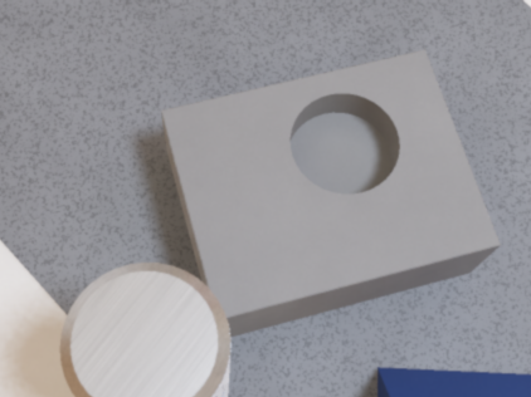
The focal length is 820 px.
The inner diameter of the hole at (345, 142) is 50 millimetres.
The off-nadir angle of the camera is 21 degrees.
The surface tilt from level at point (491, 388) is 59 degrees.
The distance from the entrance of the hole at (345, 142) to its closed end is 20 millimetres.
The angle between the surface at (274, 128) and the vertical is 90 degrees.
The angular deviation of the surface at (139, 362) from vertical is 90 degrees.
